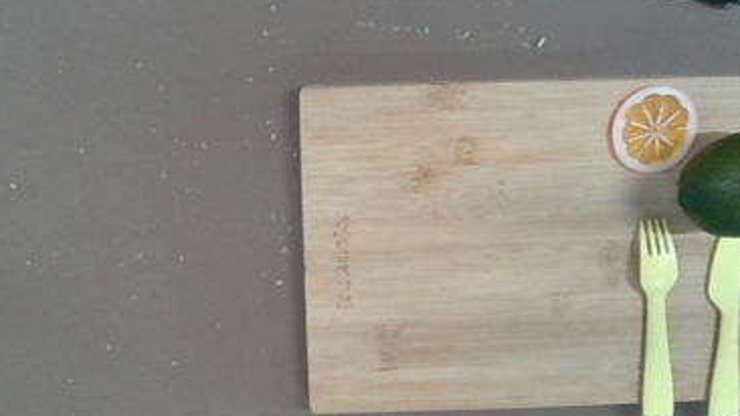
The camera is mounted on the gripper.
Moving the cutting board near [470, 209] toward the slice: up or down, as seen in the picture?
up
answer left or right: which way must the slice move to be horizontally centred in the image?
left
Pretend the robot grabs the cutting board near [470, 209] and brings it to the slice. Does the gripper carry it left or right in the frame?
right
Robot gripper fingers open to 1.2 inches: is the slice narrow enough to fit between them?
no
